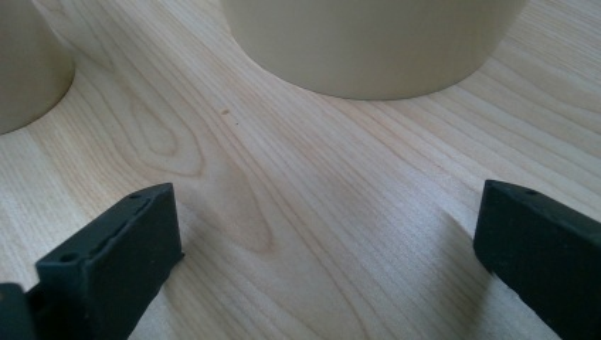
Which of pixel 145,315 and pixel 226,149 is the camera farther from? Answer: Pixel 226,149
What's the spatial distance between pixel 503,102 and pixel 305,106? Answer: 7.9 centimeters
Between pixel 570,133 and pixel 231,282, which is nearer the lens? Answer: Pixel 231,282
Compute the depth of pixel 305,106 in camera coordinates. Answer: 12.1 centimeters
